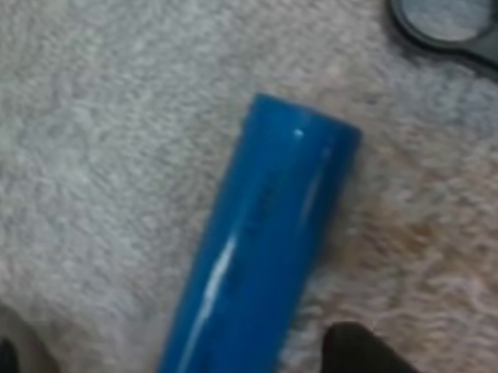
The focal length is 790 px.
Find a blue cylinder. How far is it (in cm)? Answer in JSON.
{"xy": [295, 152], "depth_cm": 12.1}
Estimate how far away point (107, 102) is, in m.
0.14
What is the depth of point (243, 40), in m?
0.14
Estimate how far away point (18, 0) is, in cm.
14.7
